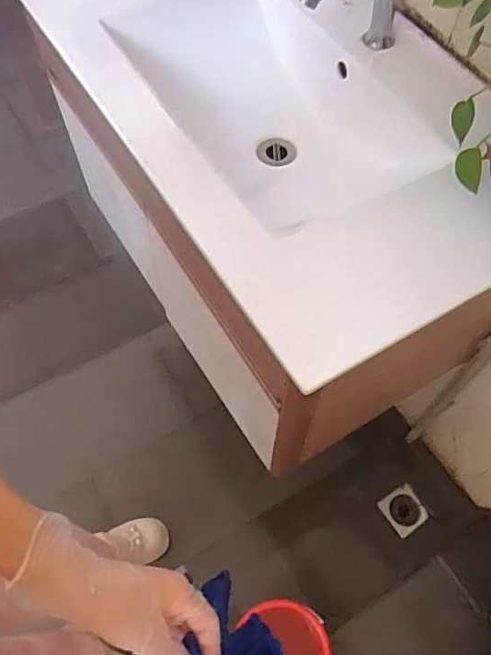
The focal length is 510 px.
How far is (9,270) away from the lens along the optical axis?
6.883 feet

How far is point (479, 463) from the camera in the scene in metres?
1.148

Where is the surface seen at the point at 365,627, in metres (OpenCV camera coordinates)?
(0.293, 0.729, 1.183)

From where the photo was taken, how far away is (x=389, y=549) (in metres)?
1.203

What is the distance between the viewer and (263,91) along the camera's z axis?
37.85 inches

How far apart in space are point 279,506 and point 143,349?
588mm

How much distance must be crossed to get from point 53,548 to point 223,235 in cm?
43.8

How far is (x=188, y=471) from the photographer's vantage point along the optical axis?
1.346m

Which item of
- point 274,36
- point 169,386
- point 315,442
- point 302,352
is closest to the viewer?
point 302,352

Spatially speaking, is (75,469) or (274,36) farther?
(75,469)

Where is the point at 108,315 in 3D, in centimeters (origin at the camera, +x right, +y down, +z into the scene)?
(-40.6, -3.0, 155.4)

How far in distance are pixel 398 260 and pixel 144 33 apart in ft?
1.957

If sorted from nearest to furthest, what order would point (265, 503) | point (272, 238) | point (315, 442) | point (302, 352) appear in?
1. point (272, 238)
2. point (302, 352)
3. point (315, 442)
4. point (265, 503)

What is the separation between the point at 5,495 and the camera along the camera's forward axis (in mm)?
342

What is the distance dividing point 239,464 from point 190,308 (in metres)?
0.457

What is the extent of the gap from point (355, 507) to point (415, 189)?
890 mm

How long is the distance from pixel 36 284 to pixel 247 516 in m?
1.331

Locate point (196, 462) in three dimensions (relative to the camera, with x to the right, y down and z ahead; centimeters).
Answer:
(-12.9, 36.4, 134.9)

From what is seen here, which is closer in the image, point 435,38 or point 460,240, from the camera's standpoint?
point 460,240

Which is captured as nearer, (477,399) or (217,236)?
(217,236)

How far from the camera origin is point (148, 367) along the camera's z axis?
4.909 feet

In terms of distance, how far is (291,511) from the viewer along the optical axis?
126.6cm

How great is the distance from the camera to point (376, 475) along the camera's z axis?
4.234 ft
